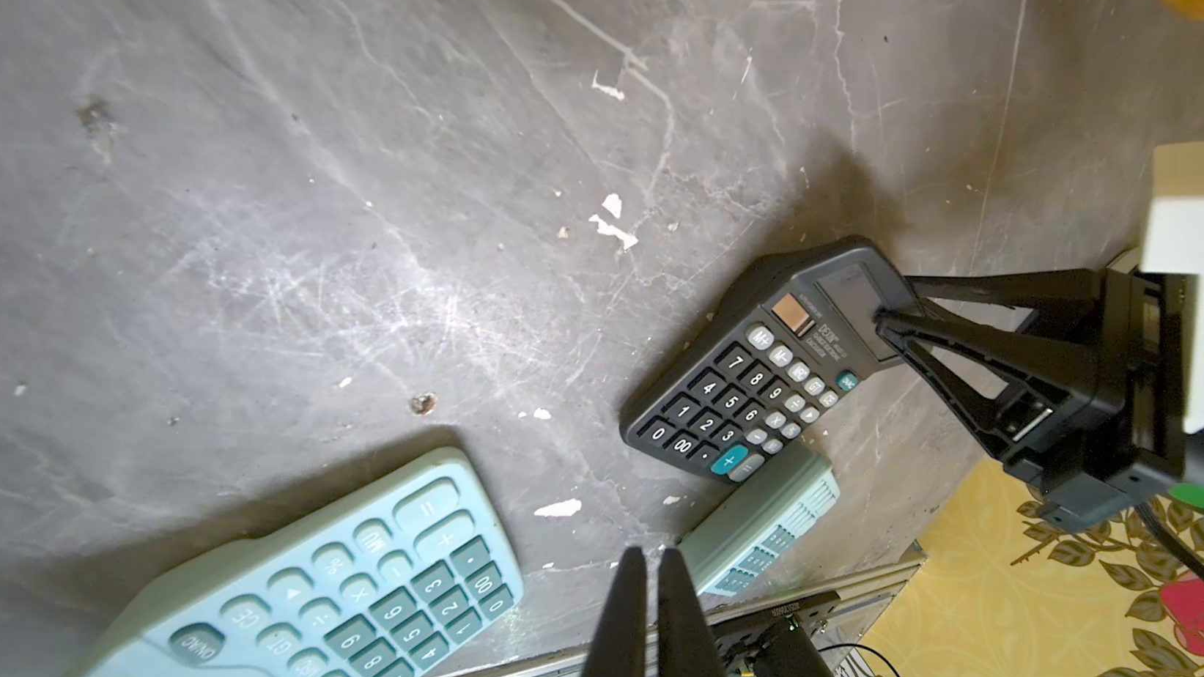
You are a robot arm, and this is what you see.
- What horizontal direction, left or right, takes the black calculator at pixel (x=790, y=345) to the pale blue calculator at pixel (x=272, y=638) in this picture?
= left
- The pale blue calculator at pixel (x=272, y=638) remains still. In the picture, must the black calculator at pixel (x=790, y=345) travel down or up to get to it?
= down
